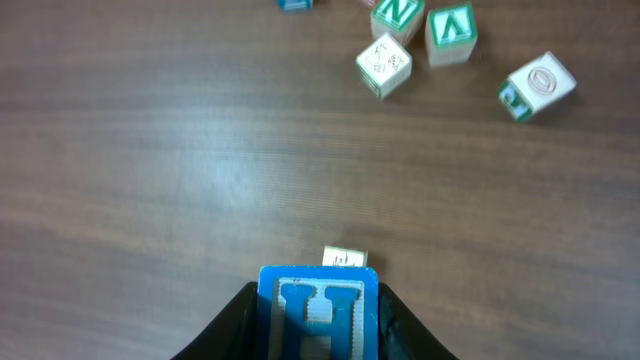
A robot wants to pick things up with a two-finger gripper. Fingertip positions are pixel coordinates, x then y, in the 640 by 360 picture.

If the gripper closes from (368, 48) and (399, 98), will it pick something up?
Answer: Yes

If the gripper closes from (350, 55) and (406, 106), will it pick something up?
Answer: Yes

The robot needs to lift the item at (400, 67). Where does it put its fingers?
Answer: [[348, 56], [422, 95]]

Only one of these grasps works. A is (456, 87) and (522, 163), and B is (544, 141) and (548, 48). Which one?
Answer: B

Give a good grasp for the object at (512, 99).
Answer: [[481, 79], [578, 108]]

